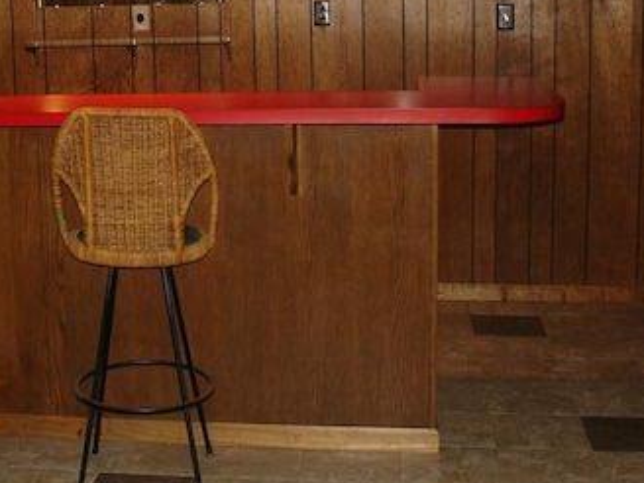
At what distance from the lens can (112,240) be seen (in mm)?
3020

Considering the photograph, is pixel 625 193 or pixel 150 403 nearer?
pixel 150 403

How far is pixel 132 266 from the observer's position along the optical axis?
302cm

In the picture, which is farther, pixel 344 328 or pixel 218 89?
pixel 218 89

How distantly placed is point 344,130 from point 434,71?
6.22ft

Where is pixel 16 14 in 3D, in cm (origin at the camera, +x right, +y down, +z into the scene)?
(-131, -98, 525)

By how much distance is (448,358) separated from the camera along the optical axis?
447cm

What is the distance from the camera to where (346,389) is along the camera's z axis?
3522 millimetres

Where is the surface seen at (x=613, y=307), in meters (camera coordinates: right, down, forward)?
(1.20, 0.27, 5.22)

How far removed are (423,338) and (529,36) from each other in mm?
2078

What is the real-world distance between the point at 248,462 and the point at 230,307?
43cm

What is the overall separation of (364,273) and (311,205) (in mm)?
242

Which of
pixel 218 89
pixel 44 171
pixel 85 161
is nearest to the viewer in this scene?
pixel 85 161

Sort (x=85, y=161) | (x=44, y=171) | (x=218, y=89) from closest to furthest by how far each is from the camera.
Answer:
(x=85, y=161), (x=44, y=171), (x=218, y=89)

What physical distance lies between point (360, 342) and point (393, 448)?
1.03 ft

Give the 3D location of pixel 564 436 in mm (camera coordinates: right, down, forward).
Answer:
(698, 564, 3674)

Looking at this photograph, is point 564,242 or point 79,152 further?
point 564,242

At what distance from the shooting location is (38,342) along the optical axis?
3597 millimetres

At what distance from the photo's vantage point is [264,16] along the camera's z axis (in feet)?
17.0

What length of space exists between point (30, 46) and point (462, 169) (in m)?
1.92

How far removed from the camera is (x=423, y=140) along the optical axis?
3.38 meters

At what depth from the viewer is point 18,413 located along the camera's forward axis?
11.9 ft

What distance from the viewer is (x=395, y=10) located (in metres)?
5.14
